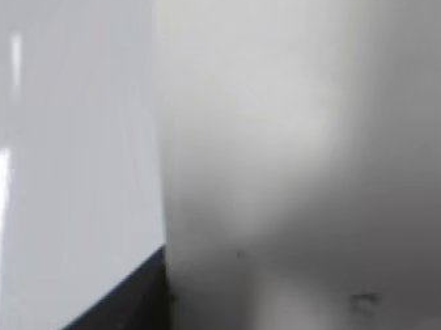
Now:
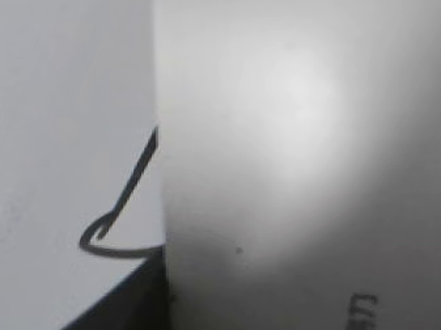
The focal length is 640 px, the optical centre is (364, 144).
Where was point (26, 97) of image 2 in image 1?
out of view
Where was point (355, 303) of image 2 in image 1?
moved
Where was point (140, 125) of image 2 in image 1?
out of view
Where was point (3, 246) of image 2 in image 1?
out of view
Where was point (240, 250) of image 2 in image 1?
moved
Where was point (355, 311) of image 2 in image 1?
moved
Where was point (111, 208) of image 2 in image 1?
out of view
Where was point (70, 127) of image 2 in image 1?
out of view
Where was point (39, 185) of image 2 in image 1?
out of view
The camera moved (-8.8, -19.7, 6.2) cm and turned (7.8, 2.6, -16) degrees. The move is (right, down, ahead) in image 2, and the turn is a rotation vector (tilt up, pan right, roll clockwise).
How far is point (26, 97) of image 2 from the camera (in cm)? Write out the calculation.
Match in image 1: out of view, so can't triangulate
Depth ~ 18.0 cm
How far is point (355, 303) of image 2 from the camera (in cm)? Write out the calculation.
Match in image 1: it moved, so can't triangulate
Depth ~ 9.9 cm
